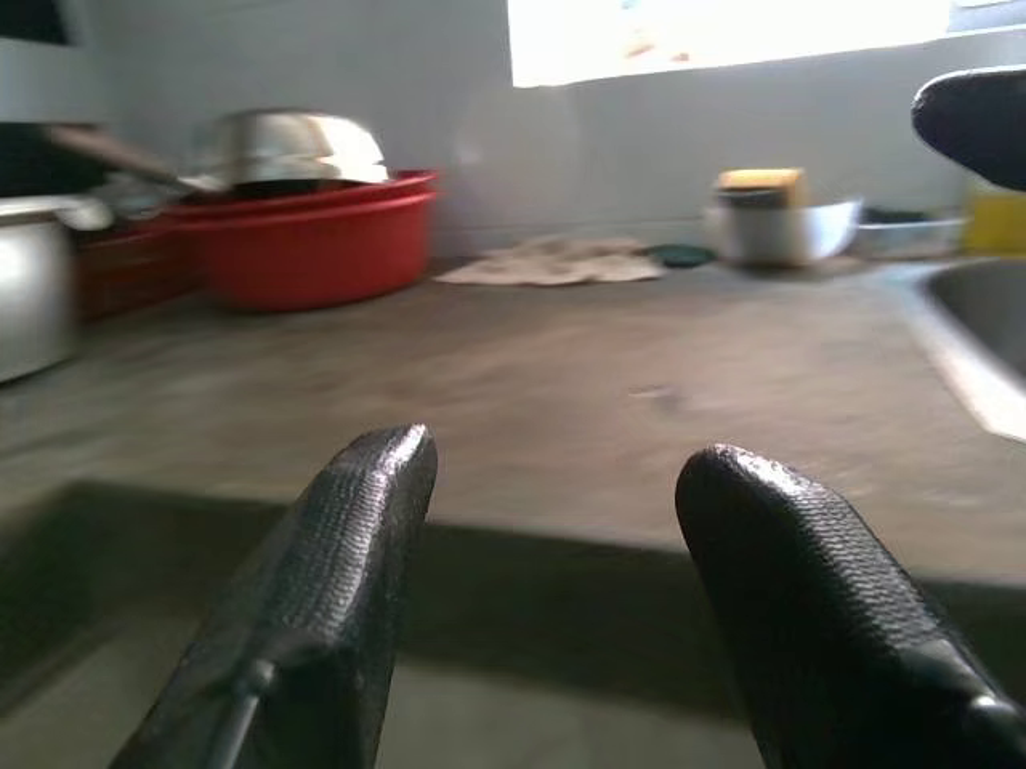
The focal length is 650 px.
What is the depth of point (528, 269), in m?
0.702
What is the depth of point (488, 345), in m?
0.460
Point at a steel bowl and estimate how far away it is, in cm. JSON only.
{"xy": [254, 144], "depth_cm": 61.1}
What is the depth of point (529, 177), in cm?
80.1
